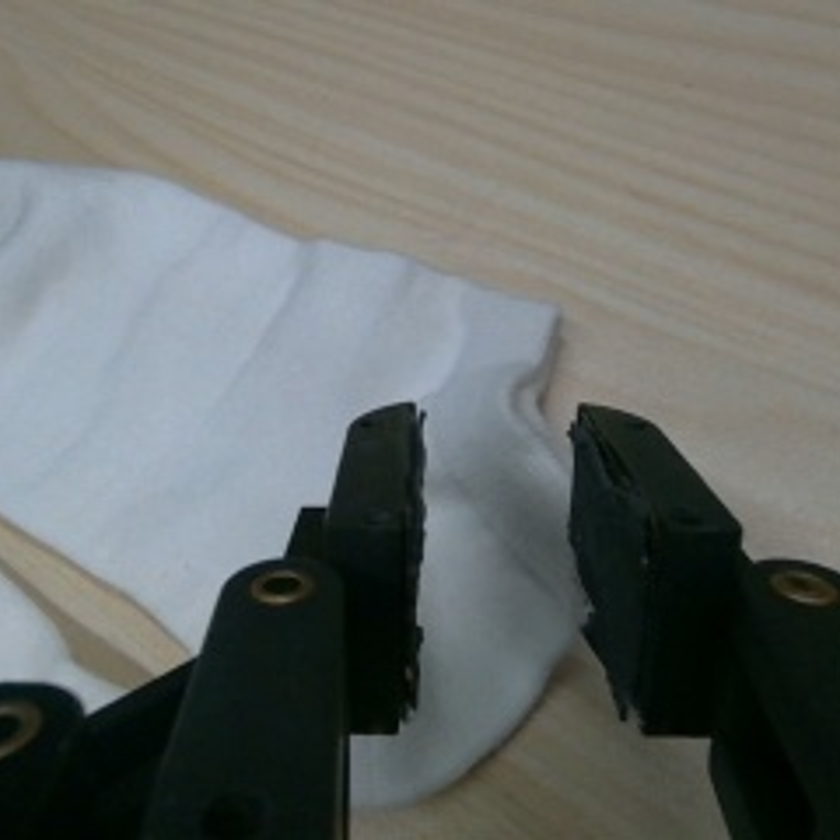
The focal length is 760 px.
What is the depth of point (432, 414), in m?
0.134
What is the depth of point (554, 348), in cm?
14.8
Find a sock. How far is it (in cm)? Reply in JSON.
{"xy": [117, 355], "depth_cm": 16.3}
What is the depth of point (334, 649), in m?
0.062
